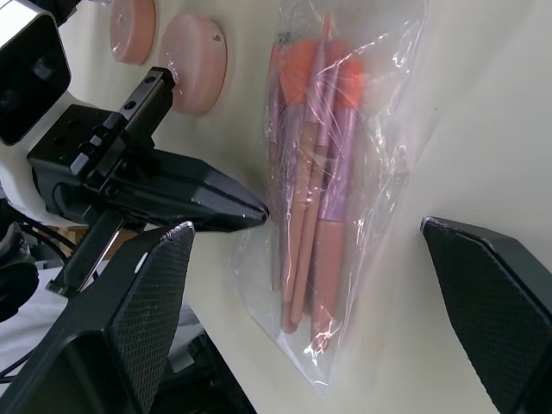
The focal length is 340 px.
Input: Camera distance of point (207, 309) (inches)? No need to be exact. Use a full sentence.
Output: In this image, the depth of point (207, 309) is roughly 7 inches.
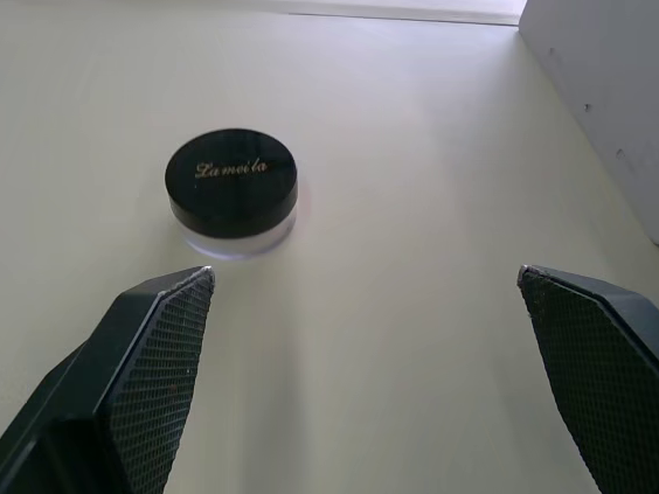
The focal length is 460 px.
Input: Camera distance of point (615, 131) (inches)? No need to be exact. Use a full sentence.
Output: In this image, the depth of point (615, 131) is roughly 9 inches.
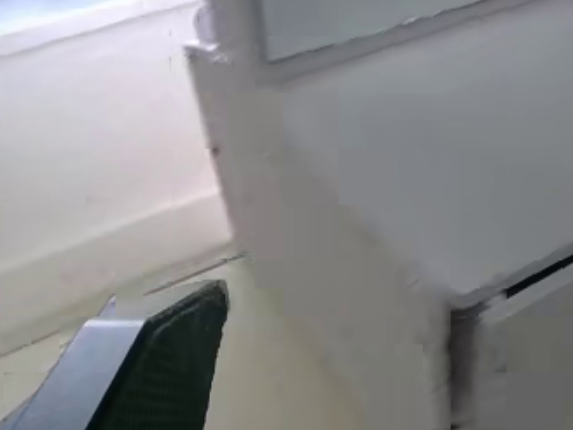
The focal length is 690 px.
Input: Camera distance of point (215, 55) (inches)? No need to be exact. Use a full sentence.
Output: In this image, the depth of point (215, 55) is roughly 11 inches.
